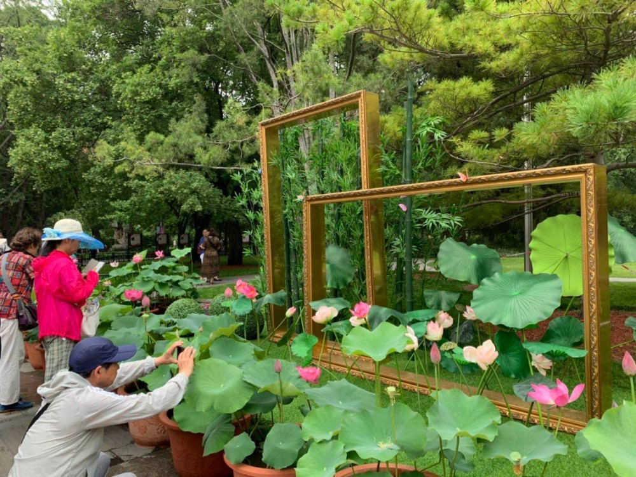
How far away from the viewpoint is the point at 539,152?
3.19 meters

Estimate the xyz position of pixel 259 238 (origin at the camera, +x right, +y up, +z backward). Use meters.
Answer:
(-0.62, 0.00, -5.07)

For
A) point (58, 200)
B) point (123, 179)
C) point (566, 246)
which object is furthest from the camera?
point (58, 200)

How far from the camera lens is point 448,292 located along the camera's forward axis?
3.25 metres

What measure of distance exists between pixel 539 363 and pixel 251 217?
353 centimetres

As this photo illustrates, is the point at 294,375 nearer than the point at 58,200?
Yes

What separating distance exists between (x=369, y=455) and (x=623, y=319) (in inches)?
189

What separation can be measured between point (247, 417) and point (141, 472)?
0.64m

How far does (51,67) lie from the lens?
10242mm

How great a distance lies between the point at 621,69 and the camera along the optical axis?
8.36ft

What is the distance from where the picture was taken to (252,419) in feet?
7.18

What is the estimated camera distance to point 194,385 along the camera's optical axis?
1.84 m

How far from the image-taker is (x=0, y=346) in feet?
10.5

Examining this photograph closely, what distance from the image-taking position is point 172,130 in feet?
29.8

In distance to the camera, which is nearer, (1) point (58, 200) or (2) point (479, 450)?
(2) point (479, 450)

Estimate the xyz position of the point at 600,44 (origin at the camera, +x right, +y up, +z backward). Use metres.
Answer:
(1.83, 1.26, -3.11)

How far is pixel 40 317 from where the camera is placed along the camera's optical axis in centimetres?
265

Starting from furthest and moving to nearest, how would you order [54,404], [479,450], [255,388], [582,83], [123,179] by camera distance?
[123,179] > [582,83] > [479,450] > [255,388] > [54,404]

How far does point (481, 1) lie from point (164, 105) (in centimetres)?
867

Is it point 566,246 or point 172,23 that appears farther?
point 172,23

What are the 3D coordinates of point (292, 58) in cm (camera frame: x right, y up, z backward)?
(-47, 329, -873)

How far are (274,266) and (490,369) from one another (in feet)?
6.99

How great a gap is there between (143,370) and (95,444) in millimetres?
437
